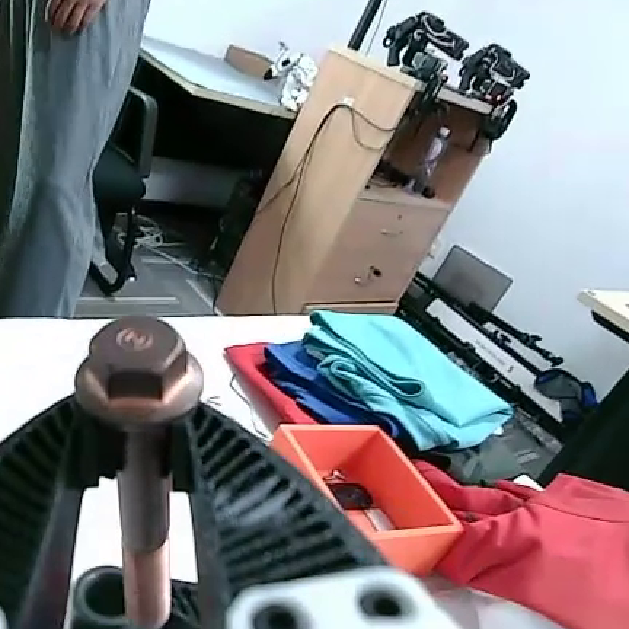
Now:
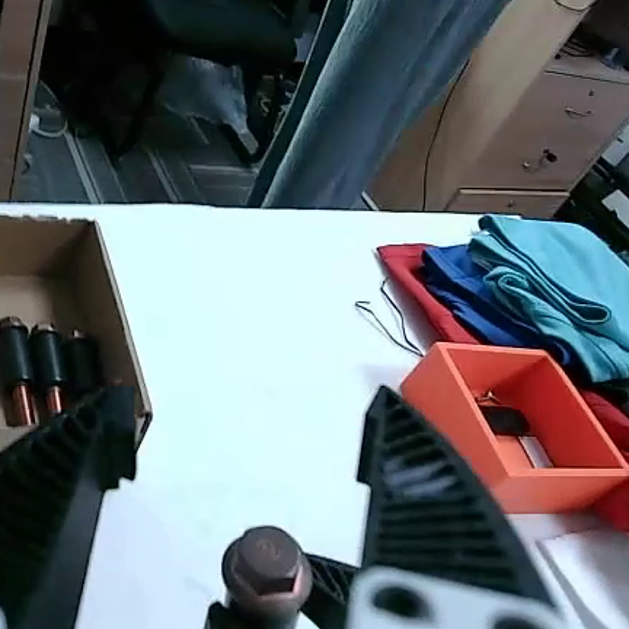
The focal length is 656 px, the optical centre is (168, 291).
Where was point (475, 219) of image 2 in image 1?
[308, 317]
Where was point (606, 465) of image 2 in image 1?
[440, 522]
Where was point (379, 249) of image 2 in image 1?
[226, 350]
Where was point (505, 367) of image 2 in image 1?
[345, 444]
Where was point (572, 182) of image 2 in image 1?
[399, 294]
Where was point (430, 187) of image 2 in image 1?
[278, 302]
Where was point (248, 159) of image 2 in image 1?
[109, 289]
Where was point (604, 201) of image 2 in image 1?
[428, 309]
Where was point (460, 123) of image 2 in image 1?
[296, 247]
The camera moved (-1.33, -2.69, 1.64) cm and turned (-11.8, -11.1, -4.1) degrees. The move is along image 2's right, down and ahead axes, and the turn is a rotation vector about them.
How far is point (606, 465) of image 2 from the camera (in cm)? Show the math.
Same point in image 1: (440, 522)
Lens distortion: small
Corrected for the turn = (440, 522) rotated by (11.8, 11.1, 4.1) degrees = (569, 418)
Disparity in y = 418 - 465 = -47 px
Pixels from centre = 418 - 291 = 127 px
Depth = (focal length * move down - pixels from centre * move ahead) / disparity = (656 * (-2.69) - 127 * 1.64) / (-47) = (-1764.64 - 208.28) / (-47) = -1972.92 / (-47) = 42.0 cm
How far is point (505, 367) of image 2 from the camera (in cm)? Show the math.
Same point in image 1: (345, 444)
Lens distortion: small
Corrected for the turn = (345, 444) rotated by (11.8, 11.1, 4.1) degrees = (476, 329)
Disparity in y = 329 - 367 = -38 px
Pixels from centre = 329 - 291 = 38 px
Depth = (focal length * move down - pixels from centre * move ahead) / disparity = (656 * (-2.69) - 38 * 1.64) / (-38) = (-1764.64 - 62.32) / (-38) = -1826.96 / (-38) = 48.1 cm
